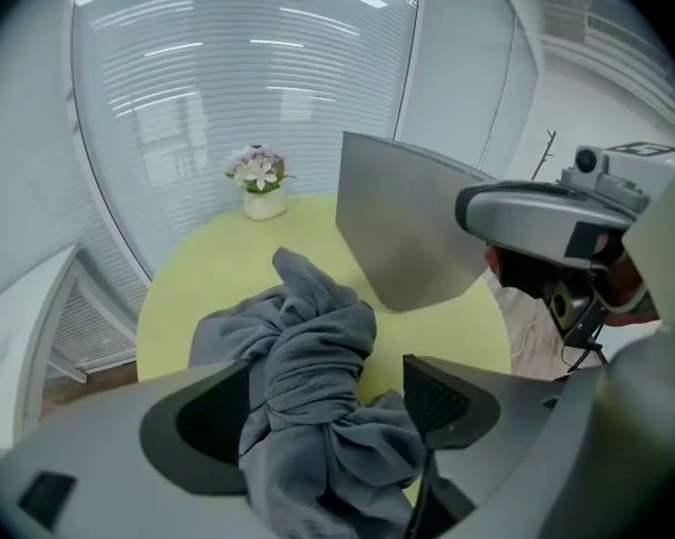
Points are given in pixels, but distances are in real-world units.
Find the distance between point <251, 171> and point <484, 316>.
60.9 centimetres

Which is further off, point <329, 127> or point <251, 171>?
point <329, 127>

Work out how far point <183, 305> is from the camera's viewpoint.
25.1 centimetres

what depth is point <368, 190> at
29.3 centimetres

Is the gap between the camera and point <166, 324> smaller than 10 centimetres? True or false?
false

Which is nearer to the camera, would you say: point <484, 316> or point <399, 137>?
point <484, 316>

